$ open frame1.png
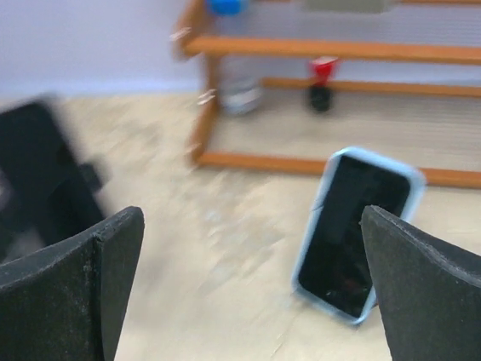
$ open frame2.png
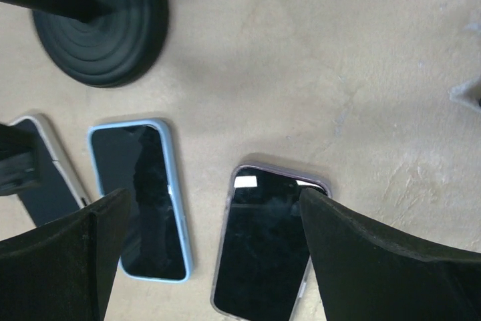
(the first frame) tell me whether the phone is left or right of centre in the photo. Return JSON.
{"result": "right"}
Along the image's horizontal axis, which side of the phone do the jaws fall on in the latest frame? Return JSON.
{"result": "right"}
